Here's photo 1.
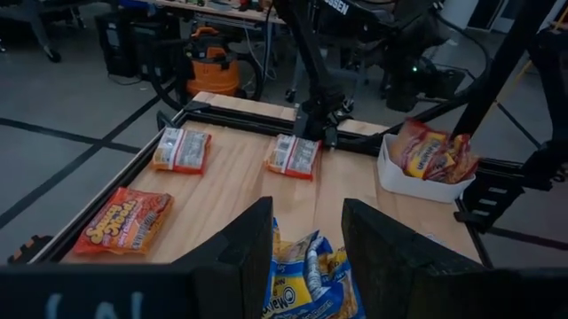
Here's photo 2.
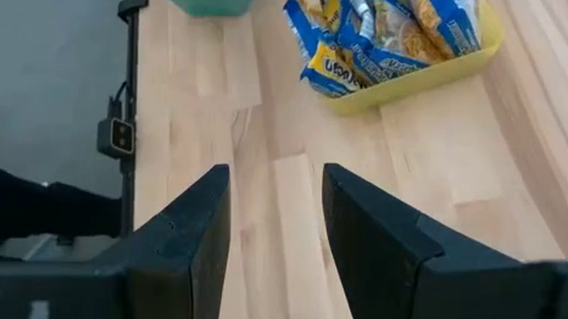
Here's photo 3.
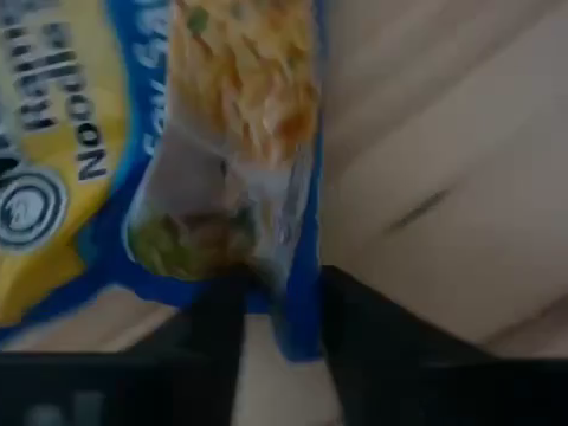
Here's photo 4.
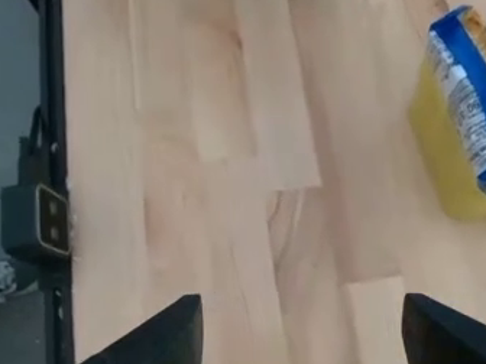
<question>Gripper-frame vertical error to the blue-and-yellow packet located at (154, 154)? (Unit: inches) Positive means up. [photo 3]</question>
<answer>+1.4</answer>
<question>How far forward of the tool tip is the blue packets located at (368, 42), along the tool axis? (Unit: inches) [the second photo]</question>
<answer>10.7</answer>
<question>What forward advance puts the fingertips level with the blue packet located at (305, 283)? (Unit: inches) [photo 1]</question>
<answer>7.0</answer>
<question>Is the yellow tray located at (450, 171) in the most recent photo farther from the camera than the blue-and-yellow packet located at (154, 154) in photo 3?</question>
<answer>yes</answer>
